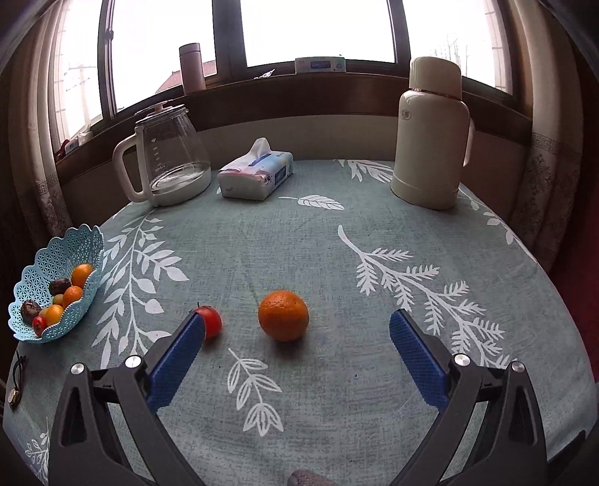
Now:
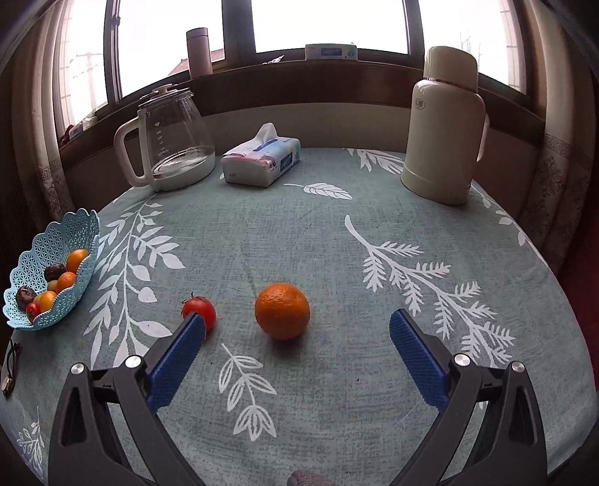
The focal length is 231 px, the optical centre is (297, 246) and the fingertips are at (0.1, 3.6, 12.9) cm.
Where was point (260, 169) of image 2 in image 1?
[255, 184]
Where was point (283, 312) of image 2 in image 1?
[284, 316]
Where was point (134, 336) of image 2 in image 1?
[144, 345]
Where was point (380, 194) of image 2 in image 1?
[371, 204]
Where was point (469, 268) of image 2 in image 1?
[457, 269]
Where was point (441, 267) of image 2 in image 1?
[430, 270]
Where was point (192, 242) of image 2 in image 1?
[194, 255]
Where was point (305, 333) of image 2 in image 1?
[305, 335]
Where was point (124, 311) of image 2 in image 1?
[132, 322]
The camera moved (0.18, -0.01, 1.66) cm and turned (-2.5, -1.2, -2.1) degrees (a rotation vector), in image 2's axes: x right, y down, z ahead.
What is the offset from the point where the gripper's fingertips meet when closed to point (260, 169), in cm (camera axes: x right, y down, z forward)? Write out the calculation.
Same point in image 1: (255, 184)
Lens distortion: small
Corrected for the turn = (255, 184) rotated by (2.5, 1.2, 2.1) degrees = (262, 172)
Parallax in y = 172 − 169 = 3 px, too small to triangulate
Depth ≈ 33.6 cm
Right of the camera ≈ -5.8 cm
Down from the camera ≈ -11.8 cm
From the fingertips = (right, down, depth) − fingertips = (-5.8, -11.8, 33.6) − (0.1, 3.6, 12.9) = (-5.9, -15.4, 20.7) cm
Between the fingers? no
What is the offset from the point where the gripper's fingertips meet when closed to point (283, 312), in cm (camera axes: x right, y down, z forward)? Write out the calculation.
Same point in image 1: (284, 316)
Lens distortion: small
Corrected for the turn = (284, 316) rotated by (2.5, 1.2, 2.1) degrees = (287, 305)
Parallax in y = 305 − 312 = -7 px, too small to triangulate
Depth ≈ 14.5 cm
Right of the camera ≈ -0.9 cm
Down from the camera ≈ 4.3 cm
From the fingertips = (right, down, depth) − fingertips = (-0.9, 4.3, 14.5) − (0.1, 3.6, 12.9) = (-1.0, 0.7, 1.6) cm
Between the fingers? maybe
